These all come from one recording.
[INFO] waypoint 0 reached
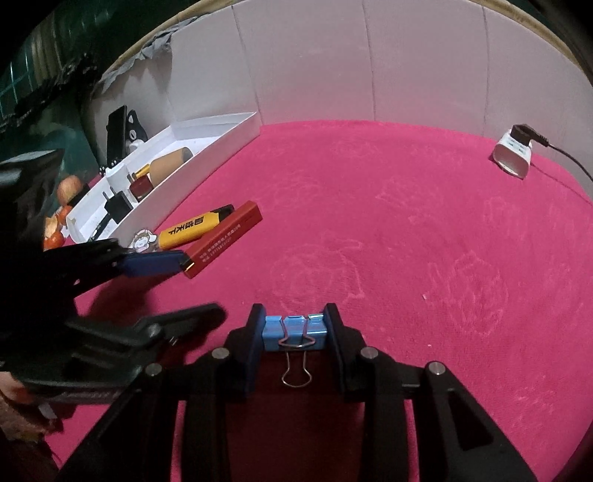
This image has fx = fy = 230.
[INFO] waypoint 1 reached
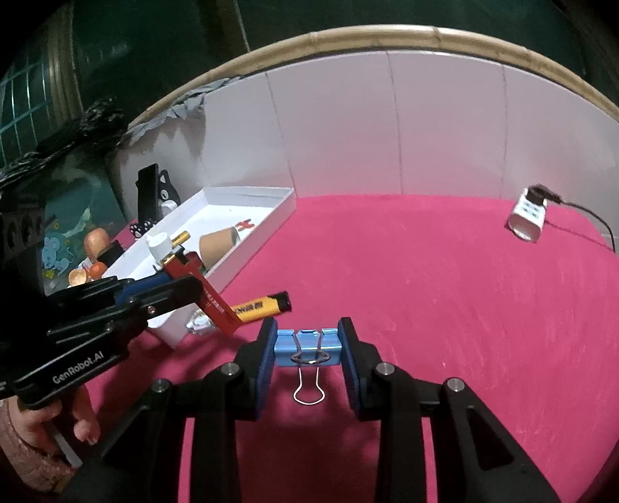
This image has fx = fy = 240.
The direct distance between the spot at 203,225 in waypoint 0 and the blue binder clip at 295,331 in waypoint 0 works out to 5.0 in.
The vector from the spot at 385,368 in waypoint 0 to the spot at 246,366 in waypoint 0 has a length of 1.9 in.
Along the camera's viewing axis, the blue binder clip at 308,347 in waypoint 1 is 4.2 in out.
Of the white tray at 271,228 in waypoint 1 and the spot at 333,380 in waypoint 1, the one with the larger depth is the white tray at 271,228 in waypoint 1.
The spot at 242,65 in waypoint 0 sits 11.0 in from the camera.
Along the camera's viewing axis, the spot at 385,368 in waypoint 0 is 2.7 in out.
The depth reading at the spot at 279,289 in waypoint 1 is 10.7 in.
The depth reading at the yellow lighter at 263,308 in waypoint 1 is 9.4 in.
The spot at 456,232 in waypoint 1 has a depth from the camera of 10.9 in.
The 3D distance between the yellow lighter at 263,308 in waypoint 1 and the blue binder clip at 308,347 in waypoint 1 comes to 5.5 in.
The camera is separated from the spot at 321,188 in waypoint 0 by 8.1 in.
